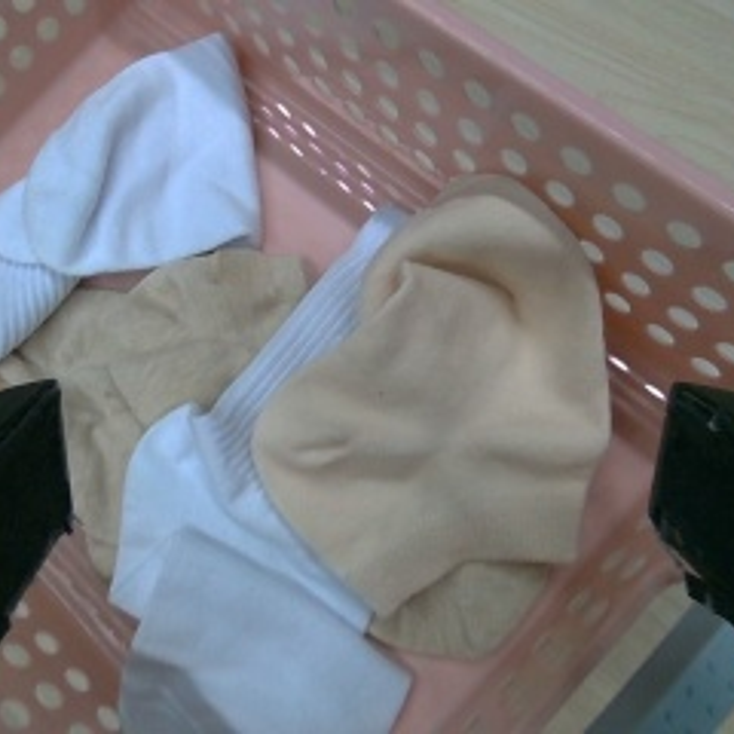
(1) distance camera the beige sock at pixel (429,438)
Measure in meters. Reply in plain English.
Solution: The depth of the beige sock at pixel (429,438) is 0.19 m.
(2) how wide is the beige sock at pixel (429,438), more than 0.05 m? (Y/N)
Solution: Y.
